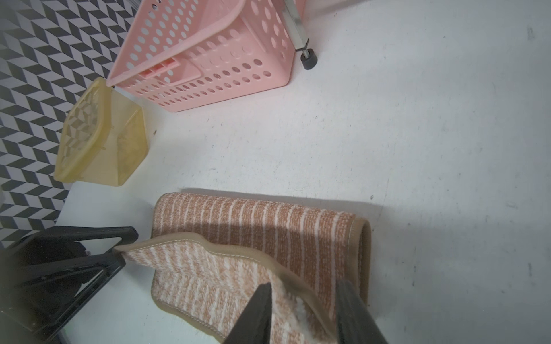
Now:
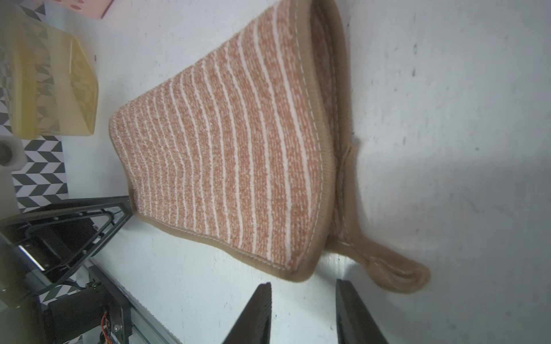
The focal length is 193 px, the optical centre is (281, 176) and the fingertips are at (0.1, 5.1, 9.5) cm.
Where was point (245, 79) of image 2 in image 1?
[298, 239]
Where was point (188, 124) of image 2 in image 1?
[234, 239]
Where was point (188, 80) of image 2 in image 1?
[248, 213]
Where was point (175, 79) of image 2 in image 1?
[236, 204]
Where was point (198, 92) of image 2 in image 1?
[253, 223]
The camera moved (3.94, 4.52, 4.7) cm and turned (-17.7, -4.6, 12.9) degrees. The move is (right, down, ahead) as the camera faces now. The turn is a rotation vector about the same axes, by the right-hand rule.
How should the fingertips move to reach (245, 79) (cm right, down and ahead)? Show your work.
Same point in image 1: (298, 239)
Lens distortion: small, but non-square pixels can throw off triangulation
Depth ~ 9.9 cm
Right of the camera ~ -1.8 cm
Down from the camera ~ -4.6 cm
From the fingertips = (right, down, depth) - fingertips = (-1.8, -4.6, 9.9) - (0.1, 5.1, 9.5) = (-1.9, -9.7, 0.4) cm
If I closed now, would that point be between the fingertips? no
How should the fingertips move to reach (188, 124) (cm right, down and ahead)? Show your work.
Same point in image 1: (234, 239)
Lens distortion: small, but non-square pixels can throw off triangulation
Depth ~ 13.9 cm
Right of the camera ~ -6.8 cm
Down from the camera ~ -3.5 cm
From the fingertips = (right, down, depth) - fingertips = (-6.8, -3.5, 13.9) - (0.1, 5.1, 9.5) = (-6.9, -8.6, 4.4) cm
If I closed now, would that point be between the fingertips? no
